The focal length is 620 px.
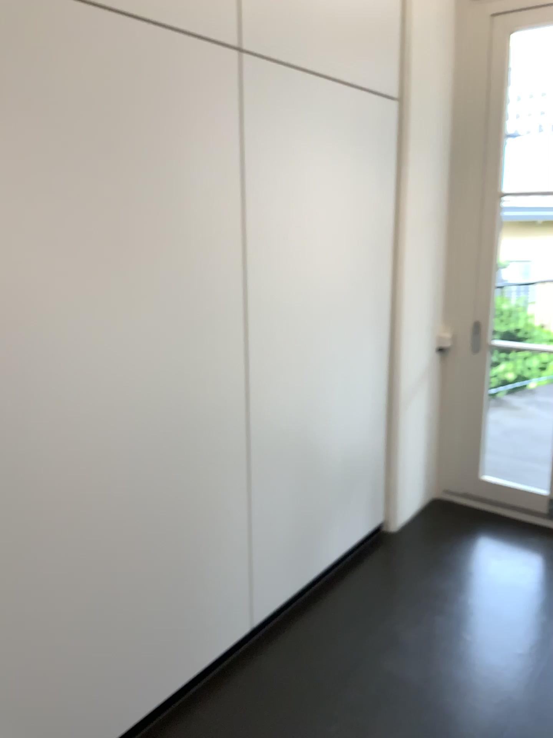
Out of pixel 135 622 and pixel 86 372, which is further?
pixel 135 622

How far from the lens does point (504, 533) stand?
3297mm

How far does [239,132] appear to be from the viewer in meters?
2.03

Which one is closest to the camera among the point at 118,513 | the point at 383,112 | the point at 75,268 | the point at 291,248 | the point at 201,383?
the point at 75,268

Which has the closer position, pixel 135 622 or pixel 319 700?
pixel 135 622

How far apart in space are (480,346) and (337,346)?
1.10m

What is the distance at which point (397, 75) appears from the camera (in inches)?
111

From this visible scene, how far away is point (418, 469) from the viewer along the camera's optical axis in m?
3.49

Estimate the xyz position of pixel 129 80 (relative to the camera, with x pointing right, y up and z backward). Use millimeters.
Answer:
(-386, 741, -1647)

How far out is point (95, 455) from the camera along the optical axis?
172cm

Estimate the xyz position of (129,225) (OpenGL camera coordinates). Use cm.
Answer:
(-40, 37, -172)

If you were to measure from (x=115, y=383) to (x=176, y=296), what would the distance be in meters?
0.33

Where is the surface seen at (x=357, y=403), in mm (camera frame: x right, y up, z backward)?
(385, -201, -2928)

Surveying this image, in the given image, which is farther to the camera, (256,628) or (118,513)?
(256,628)

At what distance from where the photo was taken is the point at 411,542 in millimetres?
3221

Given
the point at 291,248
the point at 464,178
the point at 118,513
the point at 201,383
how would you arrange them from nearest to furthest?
1. the point at 118,513
2. the point at 201,383
3. the point at 291,248
4. the point at 464,178

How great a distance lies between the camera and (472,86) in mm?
3172

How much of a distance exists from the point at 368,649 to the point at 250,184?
178 cm

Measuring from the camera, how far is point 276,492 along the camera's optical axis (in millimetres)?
2482

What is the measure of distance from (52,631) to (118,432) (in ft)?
1.81

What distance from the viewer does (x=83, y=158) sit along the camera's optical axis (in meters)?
1.57

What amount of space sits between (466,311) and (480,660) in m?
1.78

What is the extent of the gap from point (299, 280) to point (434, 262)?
1.25 meters
